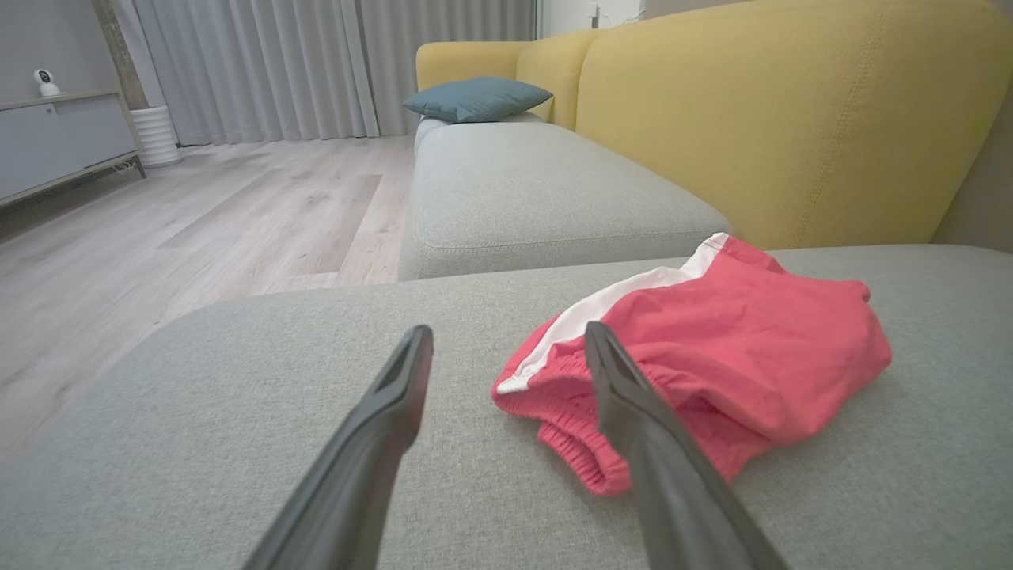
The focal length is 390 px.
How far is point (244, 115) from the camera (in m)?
3.159
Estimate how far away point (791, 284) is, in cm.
29.8
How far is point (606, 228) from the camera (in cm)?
59.8
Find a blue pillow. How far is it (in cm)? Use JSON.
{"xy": [479, 100], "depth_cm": 151.2}
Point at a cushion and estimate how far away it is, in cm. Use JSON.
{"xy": [153, 481], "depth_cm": 20.6}
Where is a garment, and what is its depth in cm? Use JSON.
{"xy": [754, 341], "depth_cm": 23.9}
